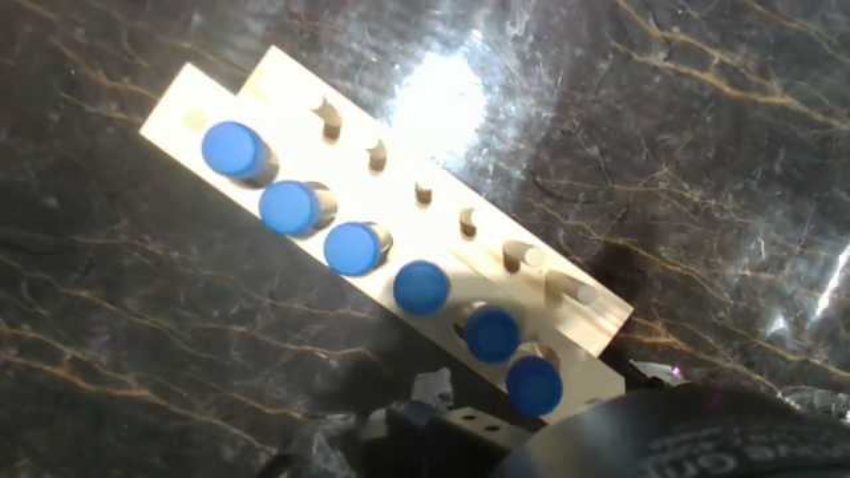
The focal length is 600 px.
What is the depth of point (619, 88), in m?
0.329
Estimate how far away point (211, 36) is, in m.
0.323
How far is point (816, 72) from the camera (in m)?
0.330
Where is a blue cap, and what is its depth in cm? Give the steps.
Pixel: (420, 286)
Endpoints: (393, 288), (449, 288)
Apparent size = 449 − 393 = 56 px
Real size ≈ 2.1 cm
Depth = focal length × real size / apparent size = 600 × 2.1 / 56 = 22.5 cm
